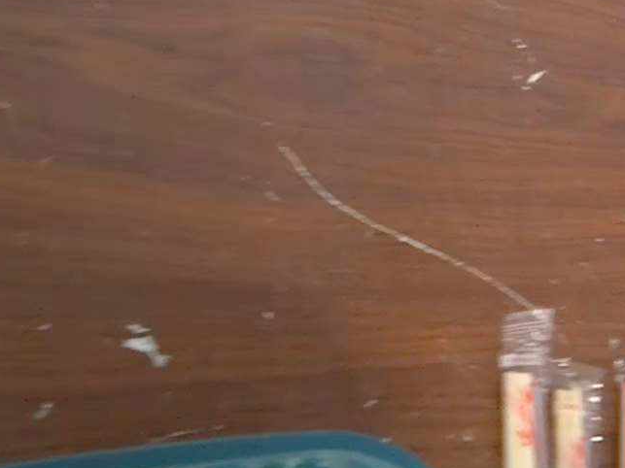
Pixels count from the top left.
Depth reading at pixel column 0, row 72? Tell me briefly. From the lens, pixel column 0, row 72 is about 23.8 cm away.
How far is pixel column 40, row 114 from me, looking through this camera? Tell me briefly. Looking through the camera, pixel column 40, row 114 is about 23.7 cm away.
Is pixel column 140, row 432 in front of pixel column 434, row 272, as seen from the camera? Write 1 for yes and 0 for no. 1
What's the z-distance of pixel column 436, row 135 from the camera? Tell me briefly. Pixel column 436, row 135 lies at roughly 27.2 cm from the camera.
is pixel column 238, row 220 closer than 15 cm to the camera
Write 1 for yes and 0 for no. 0
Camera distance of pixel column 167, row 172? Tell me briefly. The distance from the camera to pixel column 167, row 172 is 24.2 cm.
